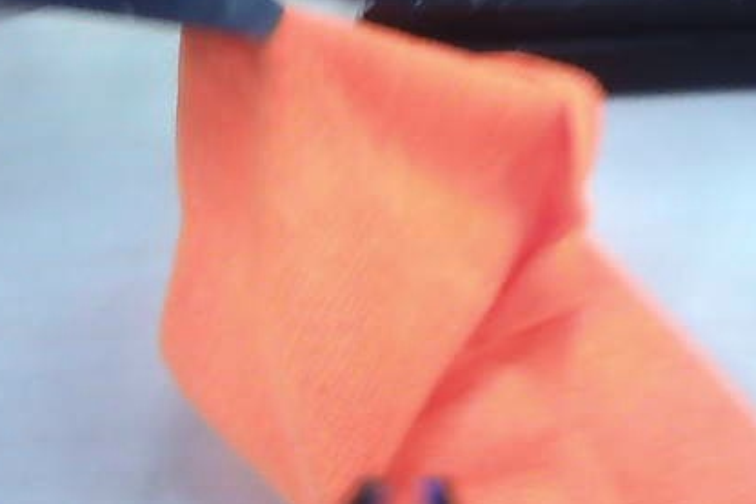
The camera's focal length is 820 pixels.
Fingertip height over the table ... 0.145 metres.
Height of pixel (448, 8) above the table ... 0.045 metres.
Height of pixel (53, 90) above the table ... 0.000 metres.
